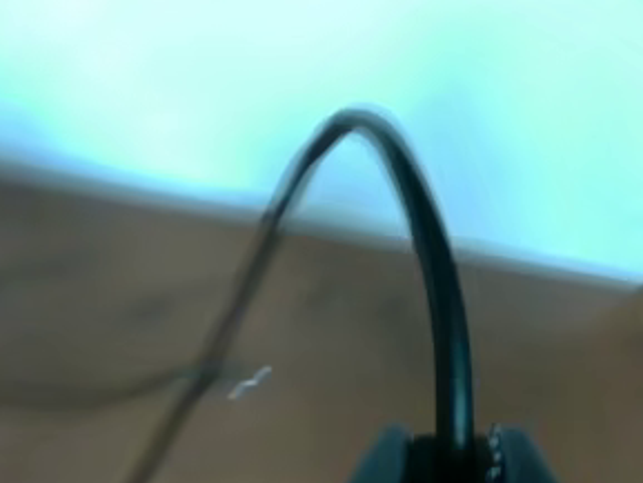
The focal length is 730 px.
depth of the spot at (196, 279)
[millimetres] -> 565 mm
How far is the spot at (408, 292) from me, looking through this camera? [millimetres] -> 673 mm
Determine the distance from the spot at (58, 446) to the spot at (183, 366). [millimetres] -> 93 mm
